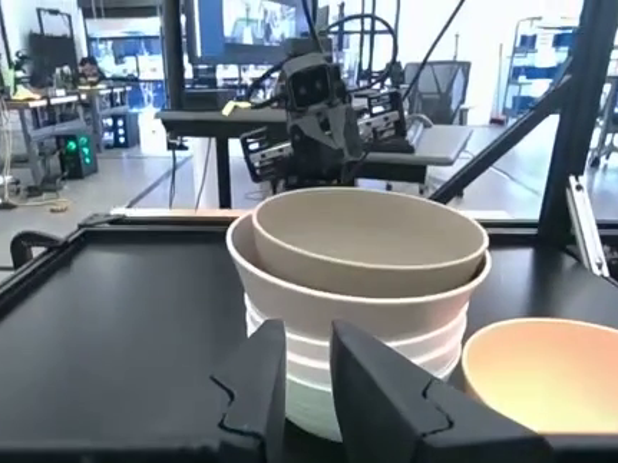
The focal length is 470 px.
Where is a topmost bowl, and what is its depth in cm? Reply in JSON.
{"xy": [350, 241], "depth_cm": 37.9}
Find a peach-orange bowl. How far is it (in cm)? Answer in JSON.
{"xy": [572, 377], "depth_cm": 33.6}
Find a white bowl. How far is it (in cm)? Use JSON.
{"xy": [397, 320], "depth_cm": 25.5}
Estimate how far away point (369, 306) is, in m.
0.249
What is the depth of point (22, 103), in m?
3.953
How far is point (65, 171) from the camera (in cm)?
488.8
